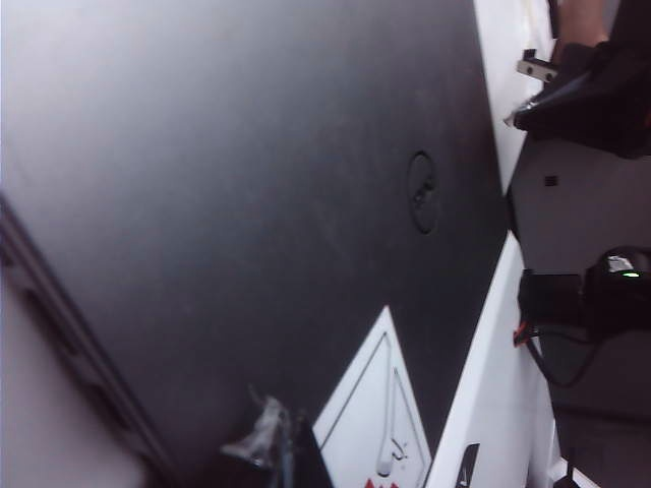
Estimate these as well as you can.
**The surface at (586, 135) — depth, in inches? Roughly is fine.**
Close to 13 inches.

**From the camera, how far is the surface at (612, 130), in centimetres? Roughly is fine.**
About 32 centimetres from the camera.

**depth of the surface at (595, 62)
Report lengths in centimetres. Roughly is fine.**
I'd estimate 32 centimetres.

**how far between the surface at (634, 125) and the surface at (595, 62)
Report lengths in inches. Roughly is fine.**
~2 inches

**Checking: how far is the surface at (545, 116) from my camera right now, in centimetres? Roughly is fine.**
I'd estimate 31 centimetres.

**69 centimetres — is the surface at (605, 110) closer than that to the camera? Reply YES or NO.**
YES

